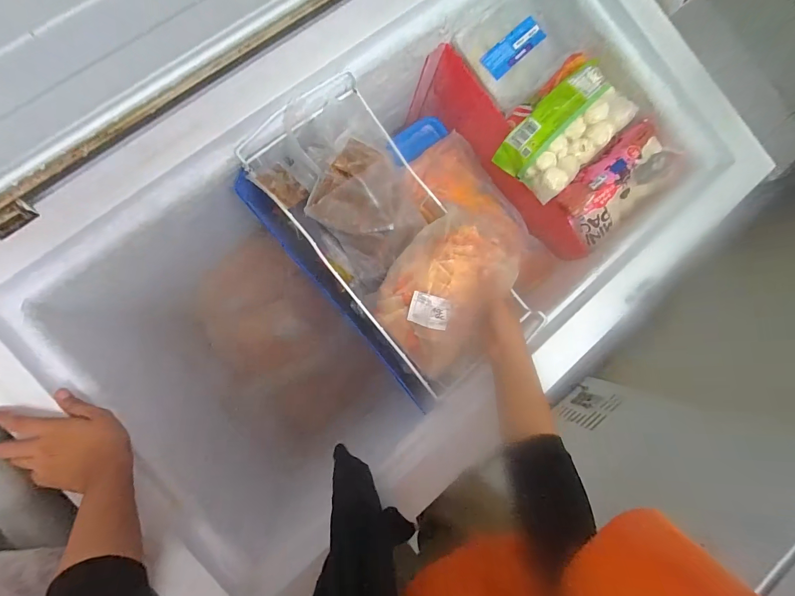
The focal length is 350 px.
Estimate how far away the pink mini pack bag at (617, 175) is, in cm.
62.6
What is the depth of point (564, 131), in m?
0.57
